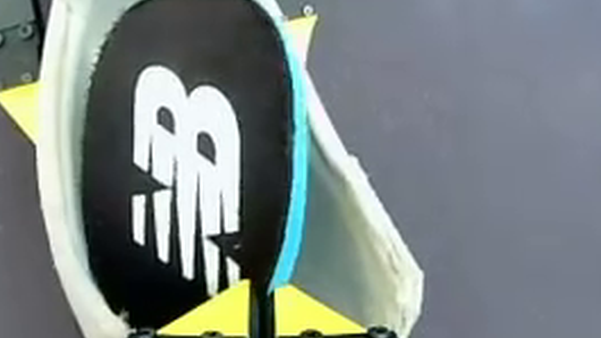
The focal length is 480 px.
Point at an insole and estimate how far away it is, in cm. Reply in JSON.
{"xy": [196, 100], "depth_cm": 11.7}
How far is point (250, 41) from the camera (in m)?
0.117
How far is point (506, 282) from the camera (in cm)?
20.4
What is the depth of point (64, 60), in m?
0.119
